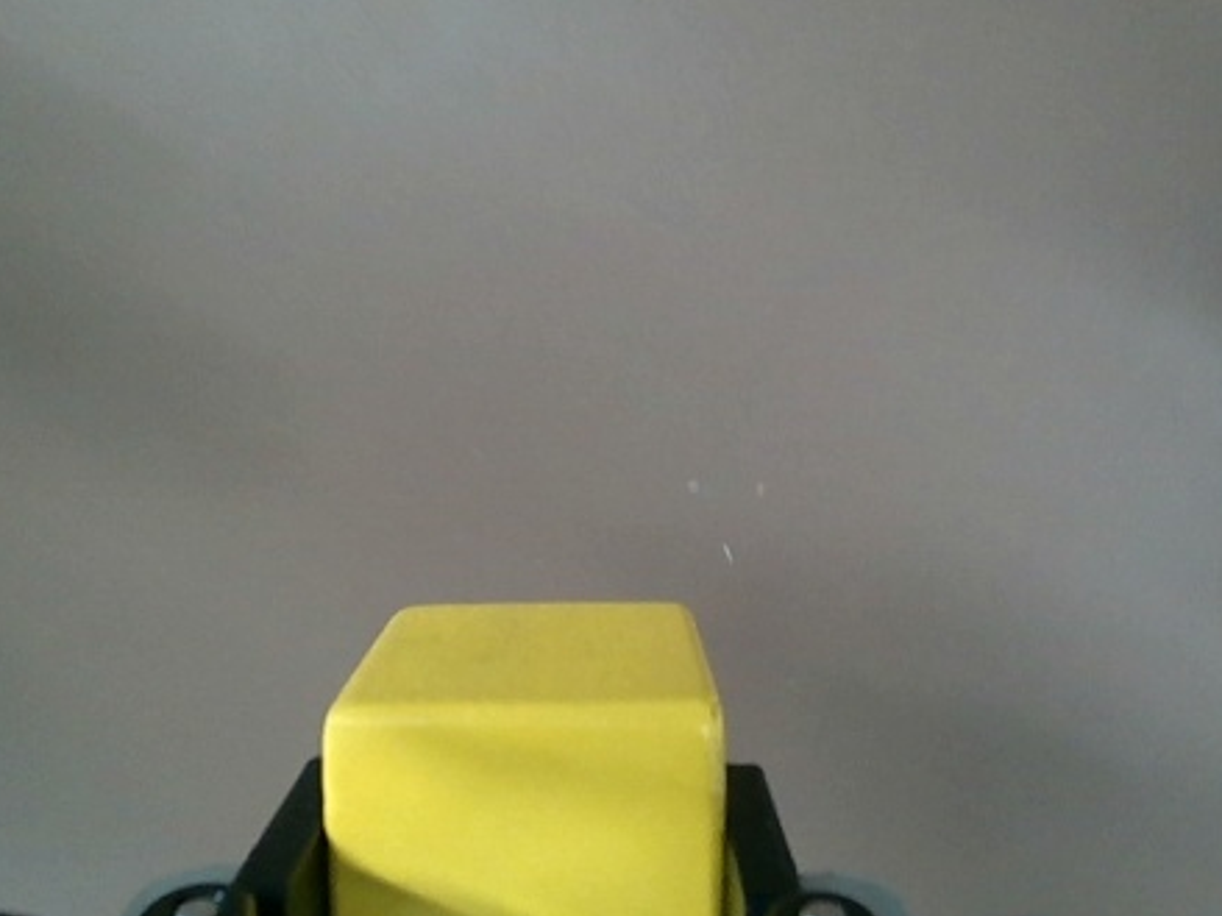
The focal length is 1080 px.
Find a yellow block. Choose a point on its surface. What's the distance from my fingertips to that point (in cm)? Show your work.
Where the fingertips would meet: pixel (542, 822), depth ≈ 16.4 cm
Yellow block: pixel (524, 758), depth ≈ 13.4 cm
Ahead = object depth - fingertip depth = 13.4 - 16.4 = -3.0 cm
Right of the fingertips ≈ 0.0 cm
Down from the fingertips ≈ -1.9 cm
Total distance = sqrt(ahead^2 + right^2 + down^2) = sqrt((-3.0)^2 + 0.0^2 + (-1.9)^2) = 3.6 cm
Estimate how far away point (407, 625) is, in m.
0.174
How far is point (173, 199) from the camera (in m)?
0.432
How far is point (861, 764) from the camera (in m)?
0.448
